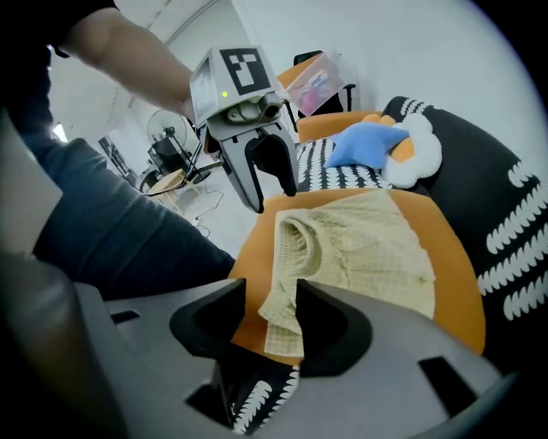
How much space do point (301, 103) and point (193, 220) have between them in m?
1.572

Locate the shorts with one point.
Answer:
[342, 245]

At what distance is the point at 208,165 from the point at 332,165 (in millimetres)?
2823

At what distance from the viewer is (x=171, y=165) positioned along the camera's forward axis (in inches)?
89.85

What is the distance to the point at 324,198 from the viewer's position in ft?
0.964

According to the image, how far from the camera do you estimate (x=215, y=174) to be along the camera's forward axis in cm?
221.1

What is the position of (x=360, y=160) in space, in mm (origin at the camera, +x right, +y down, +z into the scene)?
(333, -214, 421)

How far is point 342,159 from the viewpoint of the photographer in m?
0.466

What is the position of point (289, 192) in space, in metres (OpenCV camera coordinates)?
(0.027, -0.038, 0.201)

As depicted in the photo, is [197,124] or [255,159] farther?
[255,159]

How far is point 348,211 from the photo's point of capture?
0.748ft

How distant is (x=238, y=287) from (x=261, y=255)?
0.167 meters

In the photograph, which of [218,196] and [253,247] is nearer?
[253,247]

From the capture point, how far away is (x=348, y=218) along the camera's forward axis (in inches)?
8.59

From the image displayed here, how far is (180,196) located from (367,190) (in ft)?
8.730

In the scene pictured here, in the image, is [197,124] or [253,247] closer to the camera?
[197,124]

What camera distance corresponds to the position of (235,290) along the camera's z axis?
8.0 cm

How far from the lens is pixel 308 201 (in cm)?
30.6
